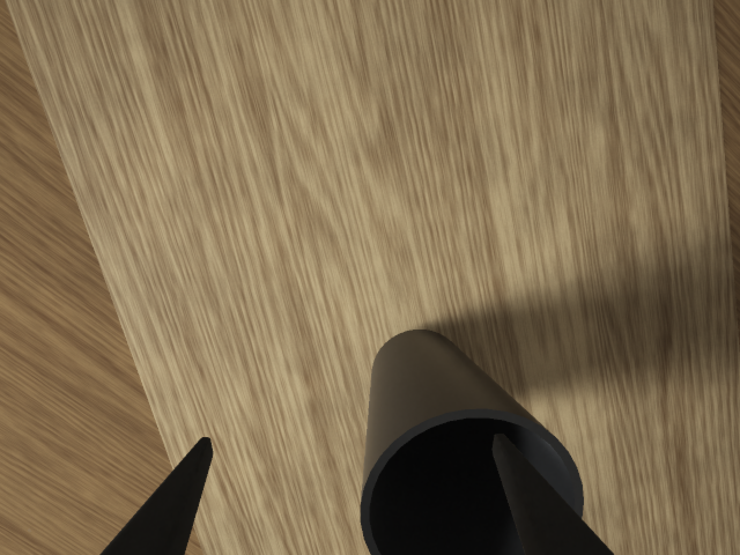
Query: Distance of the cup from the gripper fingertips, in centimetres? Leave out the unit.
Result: 11.3
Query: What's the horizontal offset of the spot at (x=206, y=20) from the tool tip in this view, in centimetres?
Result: 6.7 to the left
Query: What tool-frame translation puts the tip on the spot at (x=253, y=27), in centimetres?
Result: 4.5 to the left, 10.2 up, 15.9 forward
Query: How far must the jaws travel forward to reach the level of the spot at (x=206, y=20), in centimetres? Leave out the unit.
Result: 15.9
